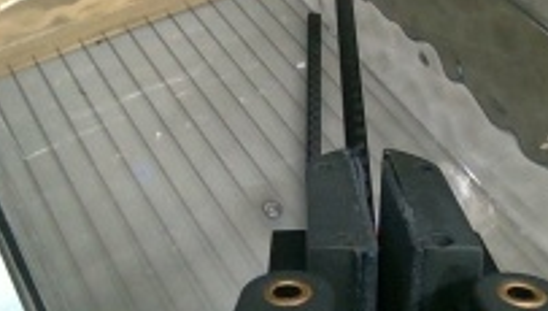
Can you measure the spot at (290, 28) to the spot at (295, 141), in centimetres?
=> 6.5 cm
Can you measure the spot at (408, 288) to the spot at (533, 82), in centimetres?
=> 12.5 cm
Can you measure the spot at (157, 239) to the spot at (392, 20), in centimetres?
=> 12.1 cm
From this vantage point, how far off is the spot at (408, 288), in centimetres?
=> 7.8 cm
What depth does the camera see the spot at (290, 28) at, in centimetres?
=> 27.0 cm
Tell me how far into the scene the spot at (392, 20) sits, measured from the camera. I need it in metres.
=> 0.227 m
